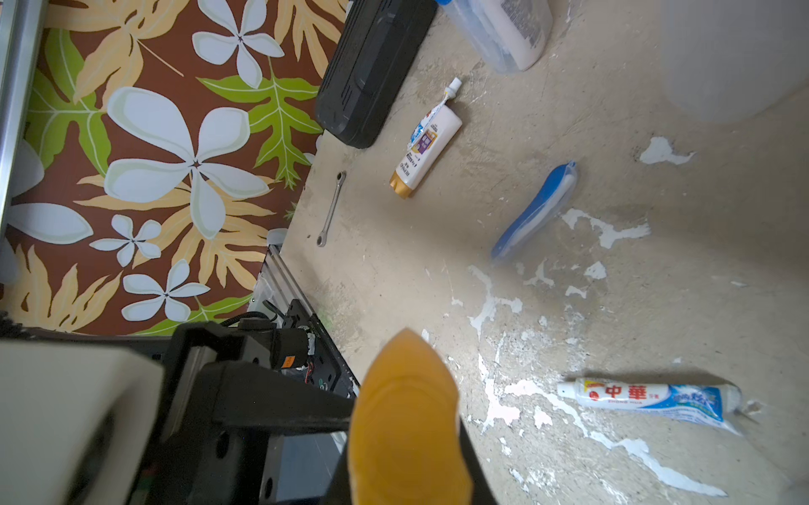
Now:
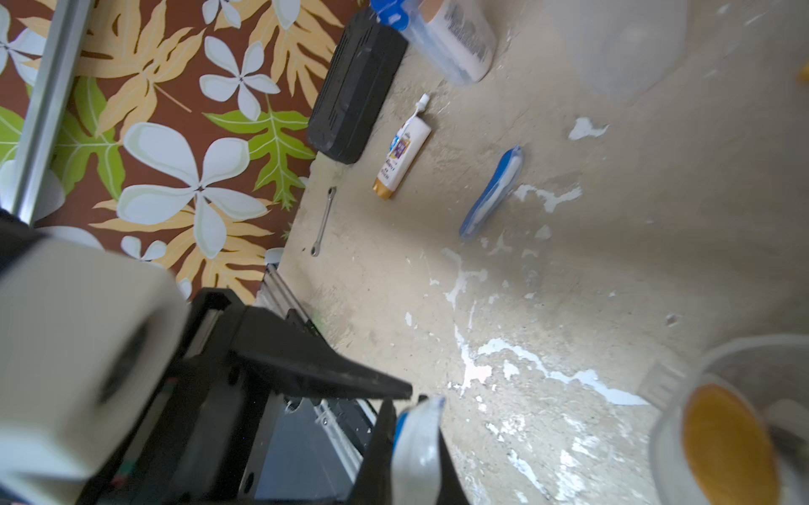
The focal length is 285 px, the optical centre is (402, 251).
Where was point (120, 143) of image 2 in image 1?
[103, 110]
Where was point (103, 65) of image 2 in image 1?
[78, 15]
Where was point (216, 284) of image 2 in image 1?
[215, 266]
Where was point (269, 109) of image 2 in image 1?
[272, 75]
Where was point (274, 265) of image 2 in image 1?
[277, 247]
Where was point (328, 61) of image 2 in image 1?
[340, 21]
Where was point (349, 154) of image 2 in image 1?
[363, 138]
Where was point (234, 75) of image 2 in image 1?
[232, 33]
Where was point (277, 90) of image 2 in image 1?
[281, 53]
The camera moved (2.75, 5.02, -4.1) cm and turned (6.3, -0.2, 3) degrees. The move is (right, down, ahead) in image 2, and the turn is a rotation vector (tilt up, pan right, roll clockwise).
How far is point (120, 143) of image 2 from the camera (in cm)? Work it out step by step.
In image 1: (103, 110)
Lens distortion: small, but non-square pixels can throw off triangulation
Depth by eye ≈ 51.1 cm
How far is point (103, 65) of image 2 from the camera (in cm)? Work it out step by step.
In image 1: (78, 15)
Lens distortion: small, but non-square pixels can throw off triangulation
Depth by eye ≈ 47.1 cm
